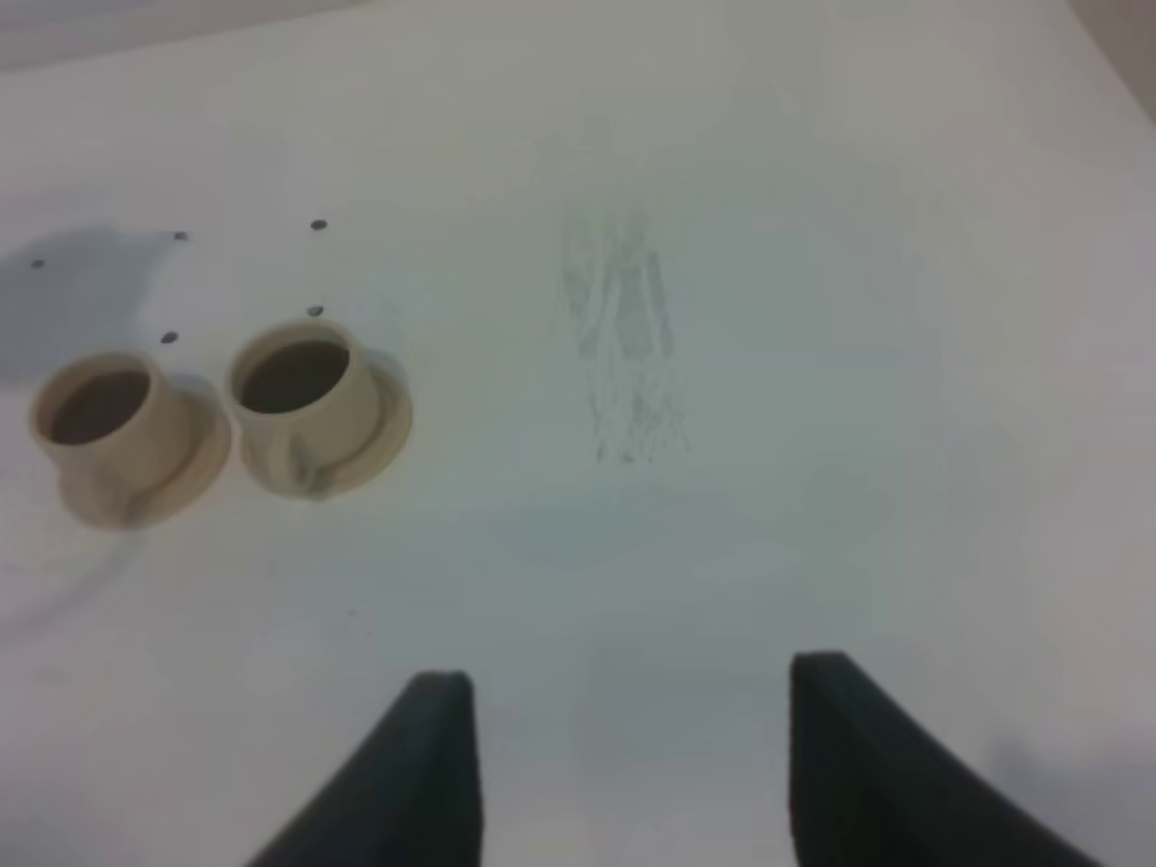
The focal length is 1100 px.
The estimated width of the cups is 0.074 m.
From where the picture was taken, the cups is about 0.467 m away.
